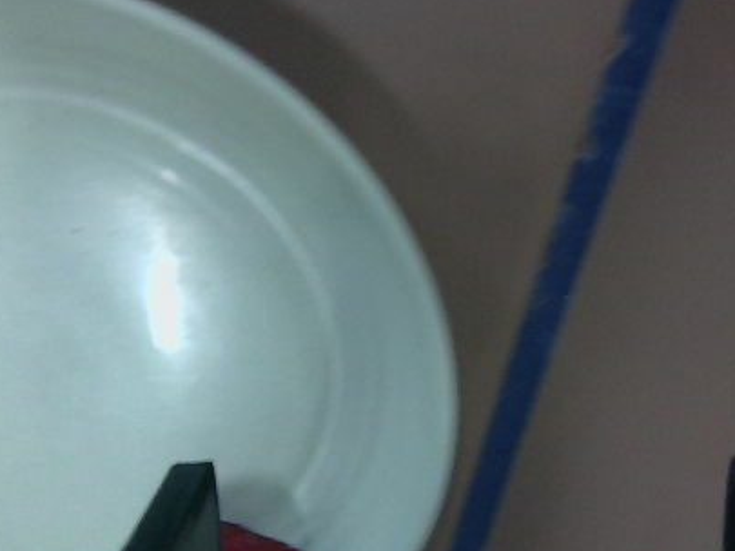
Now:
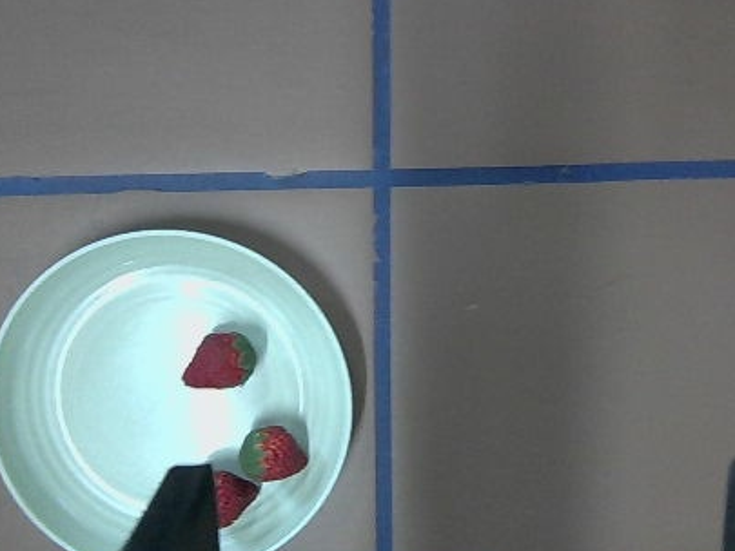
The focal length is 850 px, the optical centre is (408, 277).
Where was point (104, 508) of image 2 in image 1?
out of view
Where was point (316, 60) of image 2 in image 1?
out of view
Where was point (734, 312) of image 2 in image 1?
out of view
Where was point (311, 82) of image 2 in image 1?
out of view
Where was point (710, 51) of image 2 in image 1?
out of view
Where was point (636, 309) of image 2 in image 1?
out of view
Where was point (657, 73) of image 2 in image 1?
out of view
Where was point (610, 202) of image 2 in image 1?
out of view
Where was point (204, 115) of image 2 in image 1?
out of view
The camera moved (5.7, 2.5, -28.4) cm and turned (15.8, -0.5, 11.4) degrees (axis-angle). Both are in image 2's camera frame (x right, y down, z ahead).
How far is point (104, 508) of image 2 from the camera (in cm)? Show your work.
In image 1: out of view, so can't triangulate
Depth by eye ≈ 48.3 cm
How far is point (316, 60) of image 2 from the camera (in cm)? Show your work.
In image 1: out of view, so can't triangulate
Depth by eye ≈ 44.8 cm
